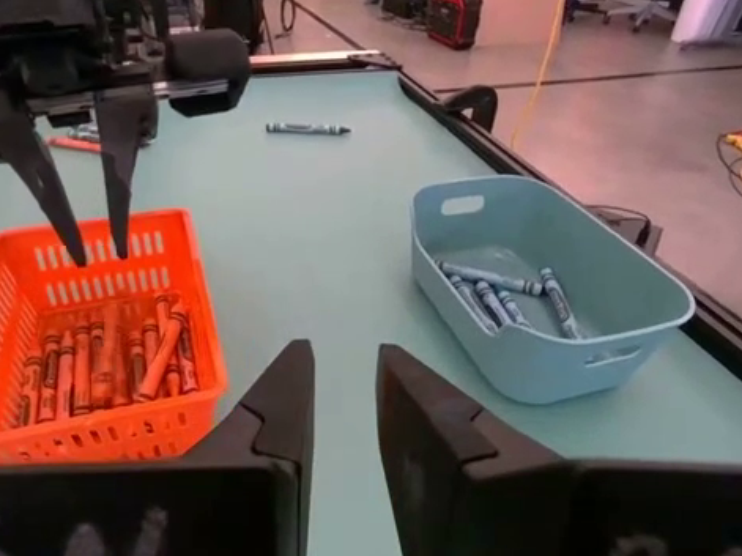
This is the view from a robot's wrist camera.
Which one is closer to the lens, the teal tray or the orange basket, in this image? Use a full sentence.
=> Of the two, the teal tray and the orange basket, the one nearest the camera is the orange basket.
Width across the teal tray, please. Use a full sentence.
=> The estimated width of the teal tray is 6.3 in.
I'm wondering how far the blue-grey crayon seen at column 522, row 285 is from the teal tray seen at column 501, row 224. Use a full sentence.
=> Measured in 3D, the distance from the teal tray seen at column 501, row 224 to the blue-grey crayon seen at column 522, row 285 is 2.0 in.
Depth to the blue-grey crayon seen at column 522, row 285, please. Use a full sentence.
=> Measured from the camera, the blue-grey crayon seen at column 522, row 285 is 13.3 in away.
